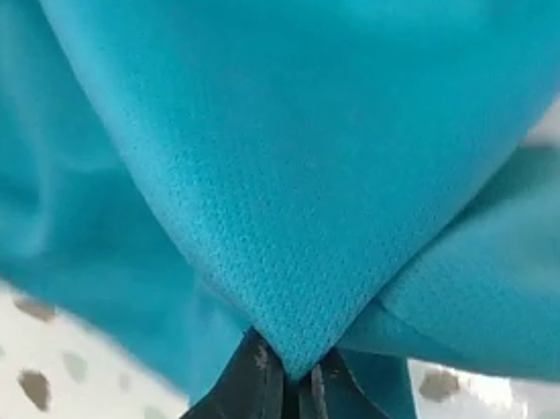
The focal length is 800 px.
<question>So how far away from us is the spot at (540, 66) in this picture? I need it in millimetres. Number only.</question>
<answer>202</answer>
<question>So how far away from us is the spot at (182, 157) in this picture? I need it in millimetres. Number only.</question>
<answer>143</answer>
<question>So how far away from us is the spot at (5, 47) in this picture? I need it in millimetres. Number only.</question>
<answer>226</answer>
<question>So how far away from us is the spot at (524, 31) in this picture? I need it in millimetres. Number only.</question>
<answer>209</answer>
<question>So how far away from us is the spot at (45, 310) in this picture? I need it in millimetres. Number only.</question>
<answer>365</answer>
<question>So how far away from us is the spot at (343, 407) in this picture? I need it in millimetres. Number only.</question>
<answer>99</answer>
